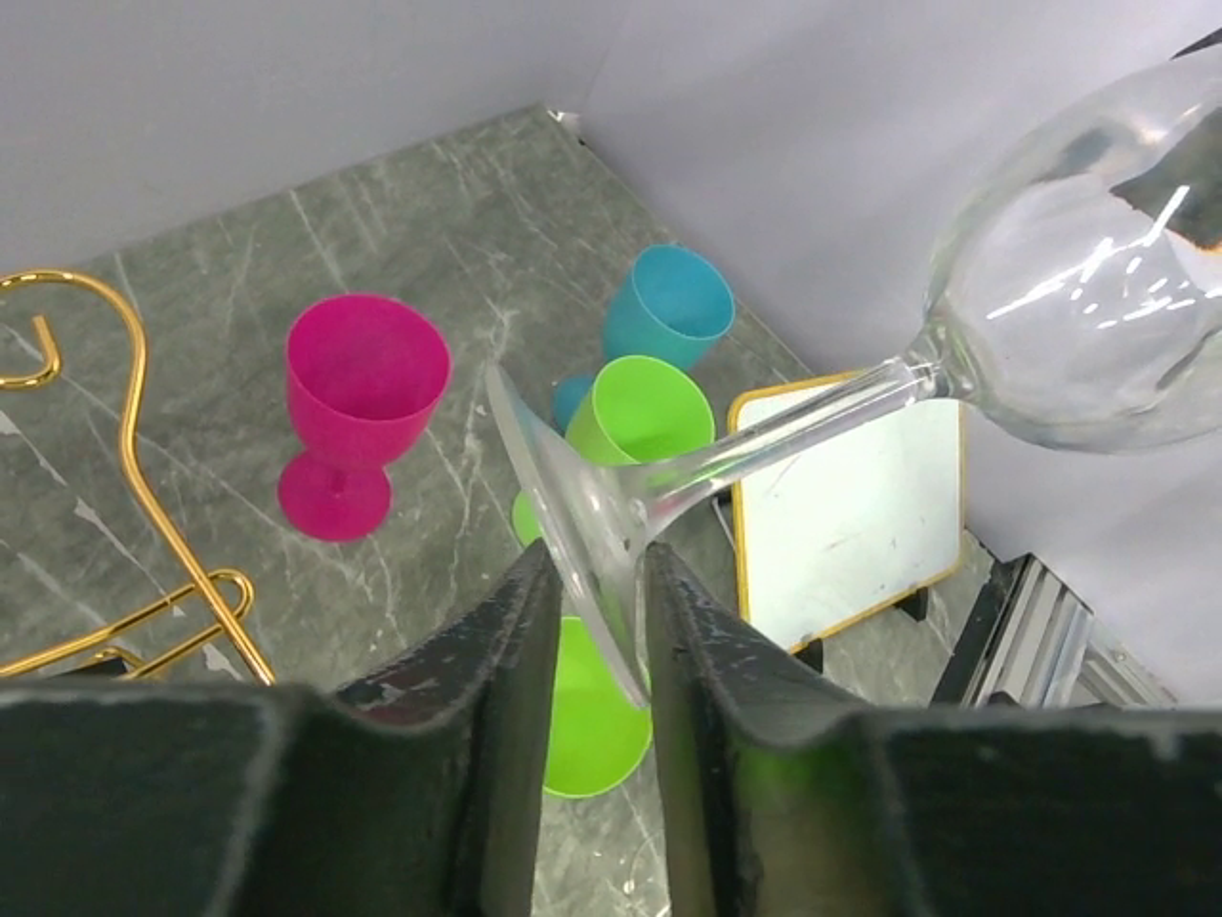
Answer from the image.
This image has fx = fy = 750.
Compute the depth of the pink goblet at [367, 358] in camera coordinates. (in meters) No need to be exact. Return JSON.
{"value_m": 0.44}

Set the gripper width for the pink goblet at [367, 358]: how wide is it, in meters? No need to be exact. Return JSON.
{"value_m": 0.07}

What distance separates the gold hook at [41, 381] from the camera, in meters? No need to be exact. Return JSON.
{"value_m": 0.46}

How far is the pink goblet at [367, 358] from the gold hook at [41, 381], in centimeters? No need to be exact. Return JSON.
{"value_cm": 21}

